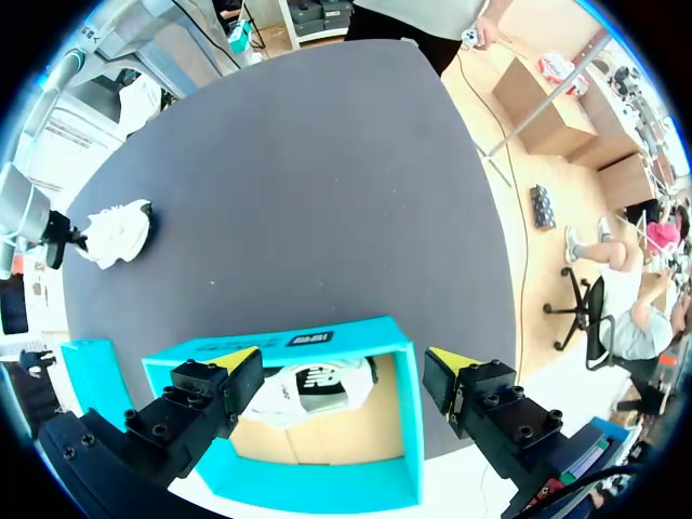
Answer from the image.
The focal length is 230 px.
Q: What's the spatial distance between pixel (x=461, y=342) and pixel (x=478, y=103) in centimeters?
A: 163.8
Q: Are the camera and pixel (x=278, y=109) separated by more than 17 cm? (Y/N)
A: Y
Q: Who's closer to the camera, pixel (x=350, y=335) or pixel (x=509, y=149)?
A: pixel (x=350, y=335)
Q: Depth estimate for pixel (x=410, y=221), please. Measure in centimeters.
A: 34.3
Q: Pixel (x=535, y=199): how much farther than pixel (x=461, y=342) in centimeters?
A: 68.4
